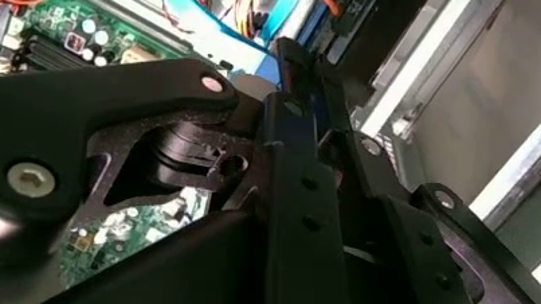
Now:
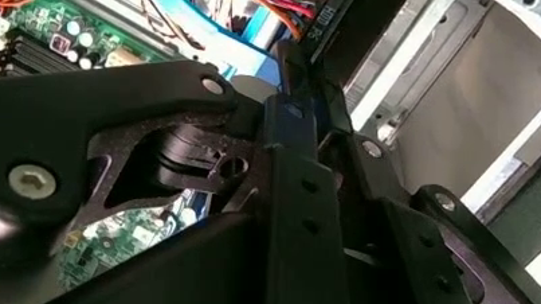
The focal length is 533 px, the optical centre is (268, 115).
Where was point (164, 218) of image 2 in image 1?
[178, 218]
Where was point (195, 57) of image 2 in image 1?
[208, 54]
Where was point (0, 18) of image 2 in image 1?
[14, 17]
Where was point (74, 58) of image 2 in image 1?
[89, 56]
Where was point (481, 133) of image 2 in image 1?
[505, 118]
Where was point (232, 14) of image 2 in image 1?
[252, 6]
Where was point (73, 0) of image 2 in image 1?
out of view
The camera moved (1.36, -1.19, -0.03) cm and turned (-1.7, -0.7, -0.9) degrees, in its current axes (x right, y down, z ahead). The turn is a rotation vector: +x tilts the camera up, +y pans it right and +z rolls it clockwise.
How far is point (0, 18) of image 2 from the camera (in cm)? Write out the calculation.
Same point in image 1: (14, 17)
Lens distortion: small
With the camera's turn undone = (14, 17) rotated by (1.7, 0.7, 0.9) degrees = (22, -3)
Parallax in x = 22 − 0 = 22 px
Pixels from centre = 22 − 268 = -246 px
Depth = (focal length × move right − pixels from centre × move ahead) ÷ parallax = (533 × 1.36 − (-246) × (-0.03)) ÷ 22 = (724.88 − 7.38) ÷ 22 = 717.5 ÷ 22 = 32.6 cm
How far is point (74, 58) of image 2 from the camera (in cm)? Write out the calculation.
Same point in image 1: (89, 56)
Lens distortion: small
With the camera's turn undone = (89, 56) rotated by (1.7, 0.7, 0.9) degrees = (97, 37)
Parallax in x = 97 − 74 = 23 px
Pixels from centre = 97 − 268 = -171 px
Depth = (focal length × move right − pixels from centre × move ahead) ÷ parallax = (533 × 1.36 − (-171) × (-0.03)) ÷ 23 = (724.88 − 5.13) ÷ 23 = 719.75 ÷ 23 = 31.3 cm
